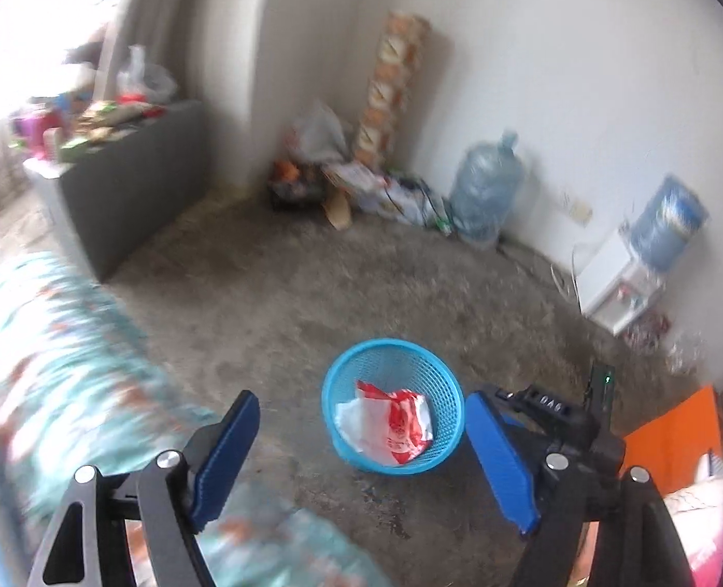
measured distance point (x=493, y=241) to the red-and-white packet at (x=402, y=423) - 36.9 inches
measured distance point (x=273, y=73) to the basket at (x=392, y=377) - 41.2 inches
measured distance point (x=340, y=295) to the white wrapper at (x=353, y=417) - 16.5 inches
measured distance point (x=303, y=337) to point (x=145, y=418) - 24.6 inches
